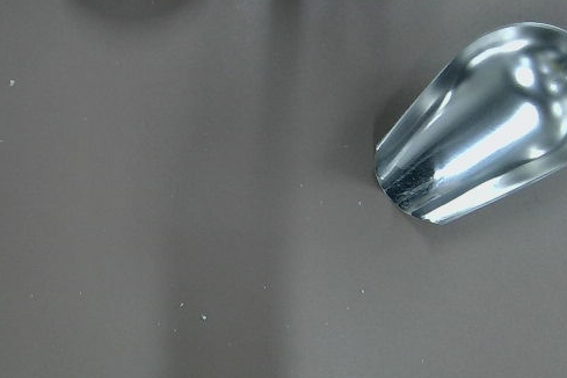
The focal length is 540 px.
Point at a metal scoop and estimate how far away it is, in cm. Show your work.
Position in the image: (499, 122)
Edge pixels: (457, 56), (520, 188)
Size in pixels = √((520 − 457)² + (188 − 56)²) = 146 px
True size ≈ 9.5 cm
Distance = focal length × true size ÷ size in pixels = 540 × 9.5 ÷ 146 = 35.1 cm
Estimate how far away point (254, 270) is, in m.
0.400
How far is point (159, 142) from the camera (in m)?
0.420
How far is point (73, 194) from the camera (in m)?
0.429
